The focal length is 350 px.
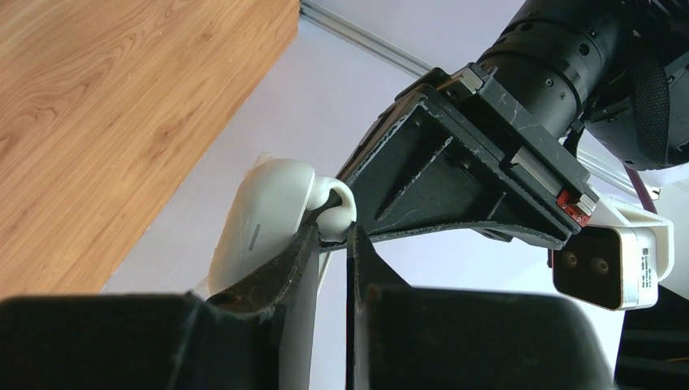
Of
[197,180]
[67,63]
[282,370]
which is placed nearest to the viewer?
[282,370]

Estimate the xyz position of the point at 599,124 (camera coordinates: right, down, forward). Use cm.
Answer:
(14.8, -3.9, 19.8)

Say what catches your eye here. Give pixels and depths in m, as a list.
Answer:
- white earbud [336, 223]: 0.145 m

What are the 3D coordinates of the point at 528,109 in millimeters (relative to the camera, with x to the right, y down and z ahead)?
(87, -39, 161)

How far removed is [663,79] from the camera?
17.7 cm

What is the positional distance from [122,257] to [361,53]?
675 millimetres

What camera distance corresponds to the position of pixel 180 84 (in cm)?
50.8

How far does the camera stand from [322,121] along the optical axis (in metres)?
0.772

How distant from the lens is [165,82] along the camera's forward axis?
1.547 ft

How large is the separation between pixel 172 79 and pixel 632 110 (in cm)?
50.4

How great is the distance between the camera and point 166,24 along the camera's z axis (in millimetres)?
419

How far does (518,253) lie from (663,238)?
62.8cm

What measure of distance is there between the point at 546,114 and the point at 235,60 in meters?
0.577

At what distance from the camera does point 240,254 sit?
0.130 m

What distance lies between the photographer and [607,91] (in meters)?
0.192

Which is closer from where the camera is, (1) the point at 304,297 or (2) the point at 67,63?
(1) the point at 304,297

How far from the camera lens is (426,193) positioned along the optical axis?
16.0 centimetres

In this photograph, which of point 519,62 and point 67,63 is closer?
point 519,62
